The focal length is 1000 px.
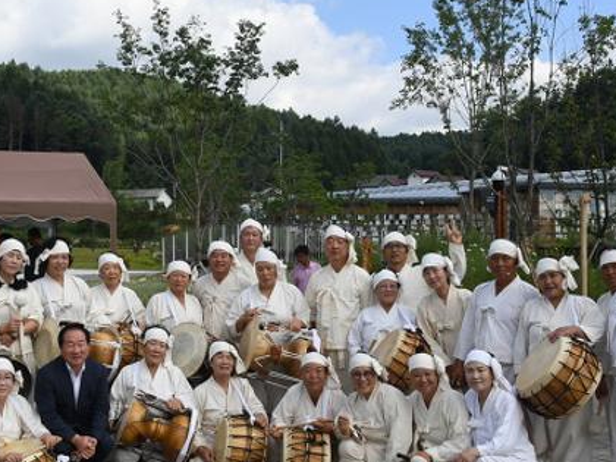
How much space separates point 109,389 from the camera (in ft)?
23.8

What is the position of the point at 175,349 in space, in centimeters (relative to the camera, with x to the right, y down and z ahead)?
(-105, 94, 785)

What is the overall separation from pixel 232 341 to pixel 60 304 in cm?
140

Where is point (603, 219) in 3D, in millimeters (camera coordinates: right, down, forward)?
(5111, -203, 18134)

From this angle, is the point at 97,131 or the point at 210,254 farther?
the point at 97,131

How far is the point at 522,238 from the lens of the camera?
53.1 feet

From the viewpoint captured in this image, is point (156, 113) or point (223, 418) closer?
point (223, 418)

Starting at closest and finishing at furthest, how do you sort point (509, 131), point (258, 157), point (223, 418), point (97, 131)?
point (223, 418)
point (509, 131)
point (258, 157)
point (97, 131)

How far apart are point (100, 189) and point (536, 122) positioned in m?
7.45

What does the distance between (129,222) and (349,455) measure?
33.9 meters

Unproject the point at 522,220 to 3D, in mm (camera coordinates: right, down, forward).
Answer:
(3564, -170, 17261)

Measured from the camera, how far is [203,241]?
24303mm

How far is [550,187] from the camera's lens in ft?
84.4

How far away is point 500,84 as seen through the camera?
56.1 feet

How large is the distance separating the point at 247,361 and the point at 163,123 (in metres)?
13.1

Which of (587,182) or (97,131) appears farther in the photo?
(97,131)

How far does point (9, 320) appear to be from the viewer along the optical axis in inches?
291

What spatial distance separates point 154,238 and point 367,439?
115 ft

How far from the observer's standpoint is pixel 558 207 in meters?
27.3

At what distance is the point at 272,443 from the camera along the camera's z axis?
24.4 ft

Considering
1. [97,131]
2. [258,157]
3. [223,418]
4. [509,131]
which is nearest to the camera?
[223,418]

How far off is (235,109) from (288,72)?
1.28m

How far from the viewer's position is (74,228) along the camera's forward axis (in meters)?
44.4
